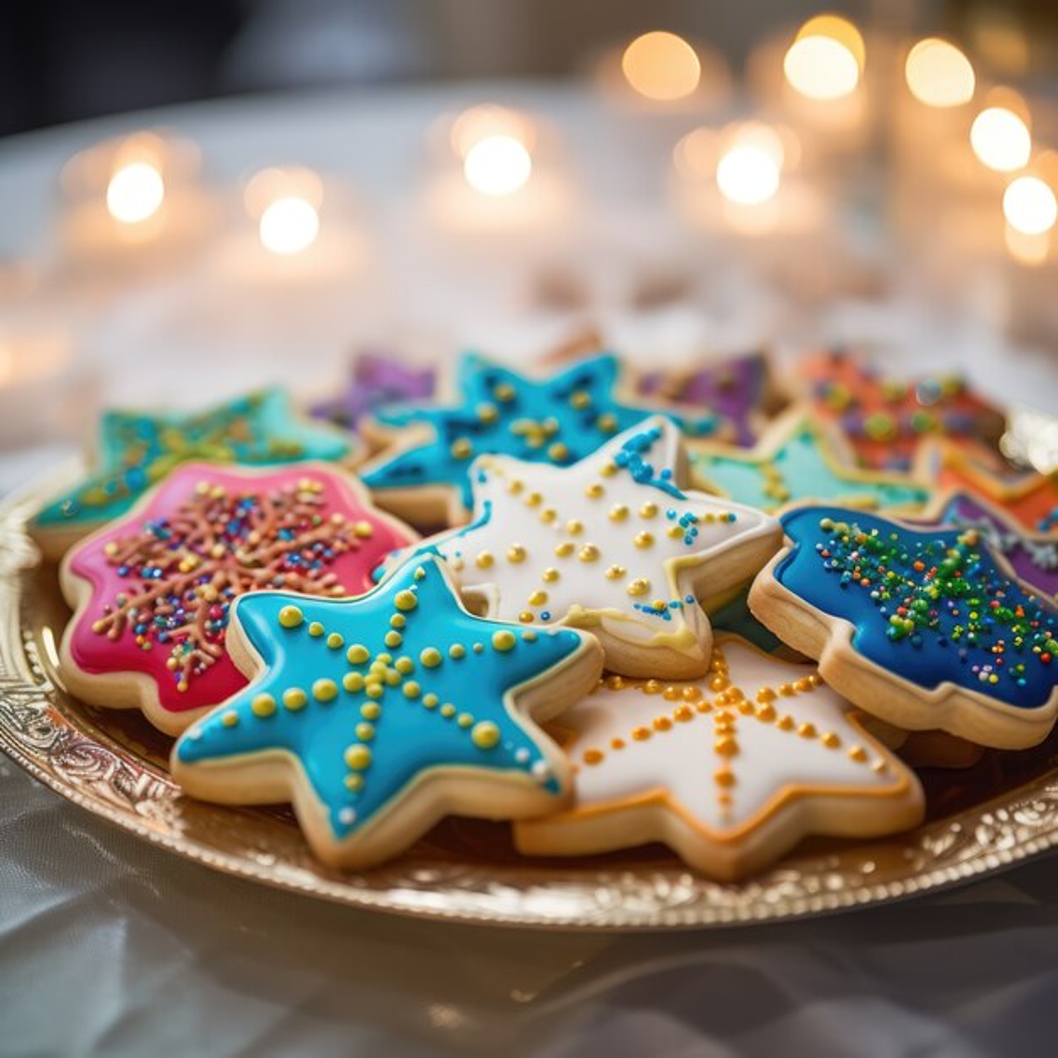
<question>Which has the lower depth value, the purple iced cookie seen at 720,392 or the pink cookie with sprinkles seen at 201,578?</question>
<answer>The pink cookie with sprinkles is closer to the camera.</answer>
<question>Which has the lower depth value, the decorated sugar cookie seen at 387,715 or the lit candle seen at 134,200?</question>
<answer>The decorated sugar cookie is closer to the camera.</answer>
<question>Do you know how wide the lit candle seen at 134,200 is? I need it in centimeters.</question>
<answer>Close to 5.1cm.</answer>
